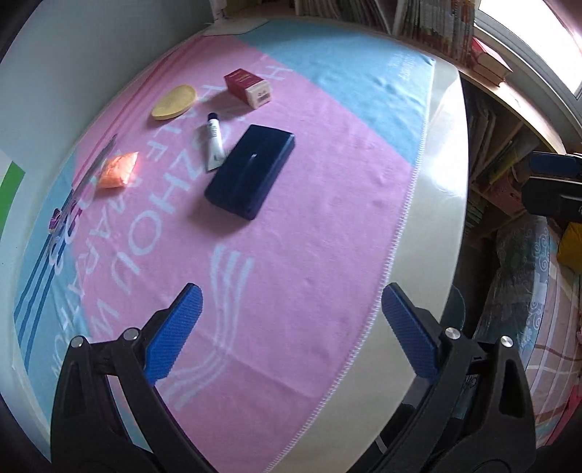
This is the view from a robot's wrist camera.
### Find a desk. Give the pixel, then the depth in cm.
(436,203), 19.3 cm

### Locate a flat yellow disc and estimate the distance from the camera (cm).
(174,102), 25.6 cm

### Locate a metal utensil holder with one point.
I can't find the metal utensil holder in this picture.

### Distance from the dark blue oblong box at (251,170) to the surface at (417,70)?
approximately 36.4 cm

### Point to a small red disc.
There isn't a small red disc in this view.

